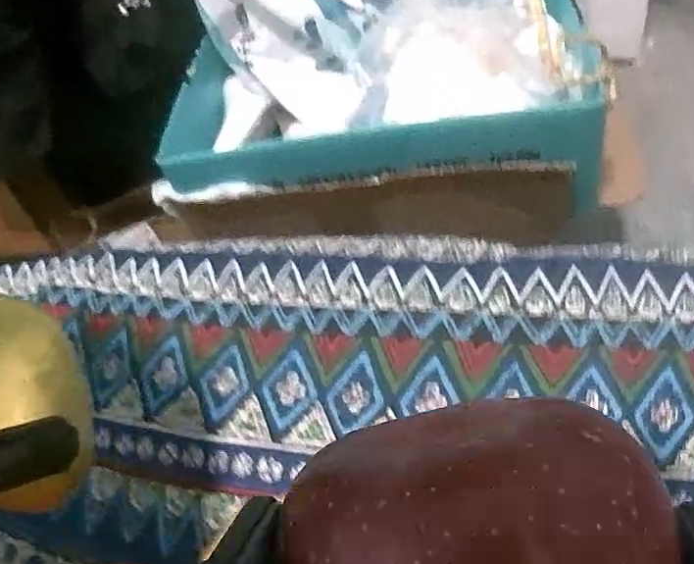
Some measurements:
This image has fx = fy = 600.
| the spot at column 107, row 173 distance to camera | 83.2 cm |
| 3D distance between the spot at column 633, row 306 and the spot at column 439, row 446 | 20.0 cm |
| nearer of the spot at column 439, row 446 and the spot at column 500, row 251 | the spot at column 439, row 446 |
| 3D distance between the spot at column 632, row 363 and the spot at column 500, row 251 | 8.4 cm |
